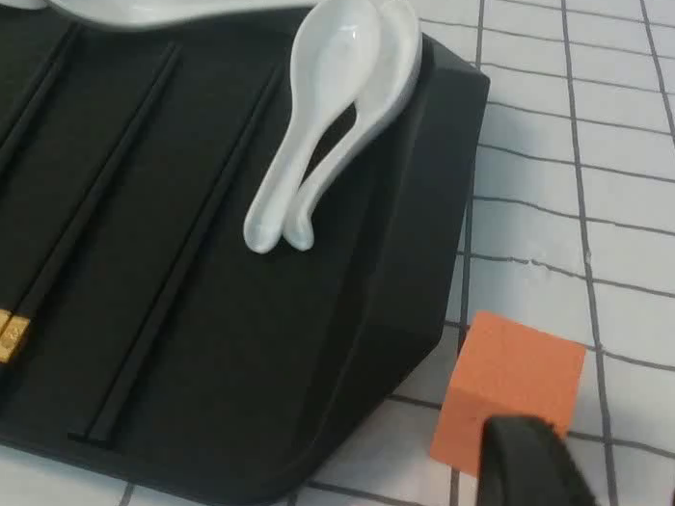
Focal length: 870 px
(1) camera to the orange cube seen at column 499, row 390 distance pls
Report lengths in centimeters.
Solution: 26.9 centimeters from the camera.
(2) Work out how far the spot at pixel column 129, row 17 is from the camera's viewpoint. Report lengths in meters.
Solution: I'd say 0.467 meters.
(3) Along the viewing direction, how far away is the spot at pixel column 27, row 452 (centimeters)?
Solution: About 26.4 centimeters.
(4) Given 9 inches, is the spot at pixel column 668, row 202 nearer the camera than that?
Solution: No.
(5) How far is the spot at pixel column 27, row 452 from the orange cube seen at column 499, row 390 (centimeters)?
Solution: Straight line: 14.6 centimeters.
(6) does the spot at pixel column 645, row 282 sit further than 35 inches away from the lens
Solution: No.
